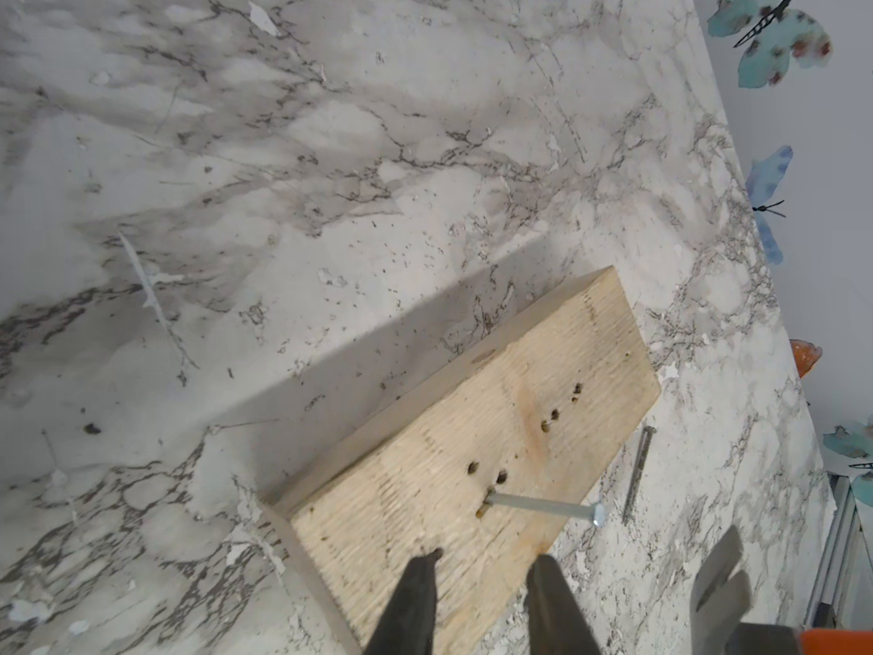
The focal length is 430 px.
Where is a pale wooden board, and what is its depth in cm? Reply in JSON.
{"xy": [399, 505], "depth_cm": 14.3}
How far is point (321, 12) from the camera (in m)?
0.19
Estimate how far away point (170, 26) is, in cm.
15.5
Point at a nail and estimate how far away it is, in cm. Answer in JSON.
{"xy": [533, 505], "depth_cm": 16.4}
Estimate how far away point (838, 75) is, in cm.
47.2
